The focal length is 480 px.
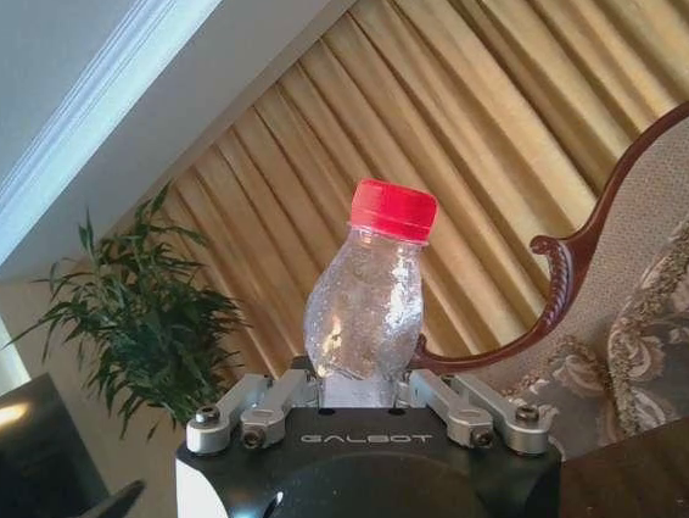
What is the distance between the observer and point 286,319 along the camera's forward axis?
2.647 meters

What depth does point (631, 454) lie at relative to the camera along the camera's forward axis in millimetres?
454

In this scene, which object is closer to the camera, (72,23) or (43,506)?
(72,23)

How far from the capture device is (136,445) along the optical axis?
264.1 cm

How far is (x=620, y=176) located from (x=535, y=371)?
2.160 feet

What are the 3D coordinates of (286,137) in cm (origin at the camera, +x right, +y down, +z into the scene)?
(-30.9, -65.0, 252.5)

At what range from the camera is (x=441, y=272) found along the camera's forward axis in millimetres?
2270

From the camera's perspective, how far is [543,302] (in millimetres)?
2084

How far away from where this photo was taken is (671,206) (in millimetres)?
1367

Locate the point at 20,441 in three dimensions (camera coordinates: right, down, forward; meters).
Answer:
(-1.472, 0.830, 2.090)

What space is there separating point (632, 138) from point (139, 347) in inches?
87.25

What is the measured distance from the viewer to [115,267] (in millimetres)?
2262

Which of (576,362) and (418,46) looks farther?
(418,46)

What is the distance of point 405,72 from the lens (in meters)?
2.232

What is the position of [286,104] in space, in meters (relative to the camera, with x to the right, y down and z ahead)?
(-0.307, -0.819, 2.503)

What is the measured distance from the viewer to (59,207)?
2.214m

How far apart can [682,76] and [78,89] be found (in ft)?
7.910

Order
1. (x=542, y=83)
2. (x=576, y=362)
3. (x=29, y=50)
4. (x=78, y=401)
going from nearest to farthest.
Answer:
(x=576, y=362), (x=29, y=50), (x=542, y=83), (x=78, y=401)

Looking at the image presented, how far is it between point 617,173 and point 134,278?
2.028m

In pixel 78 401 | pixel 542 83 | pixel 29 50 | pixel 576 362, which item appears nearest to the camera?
pixel 576 362

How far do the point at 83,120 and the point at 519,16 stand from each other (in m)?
1.921

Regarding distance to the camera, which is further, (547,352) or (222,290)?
(222,290)

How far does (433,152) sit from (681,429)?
188.9cm
